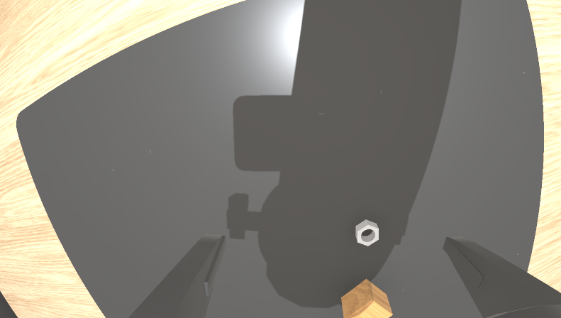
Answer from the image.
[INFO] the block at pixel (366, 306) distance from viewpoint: 7.6 inches.
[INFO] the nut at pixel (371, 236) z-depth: 8.0 inches.
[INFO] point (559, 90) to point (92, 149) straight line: 15.9 inches.
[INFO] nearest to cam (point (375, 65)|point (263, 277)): Point (375, 65).
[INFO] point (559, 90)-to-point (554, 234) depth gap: 1.4 inches.
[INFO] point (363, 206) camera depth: 7.9 inches.
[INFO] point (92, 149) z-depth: 8.1 inches.
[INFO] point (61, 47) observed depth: 7.3 inches.
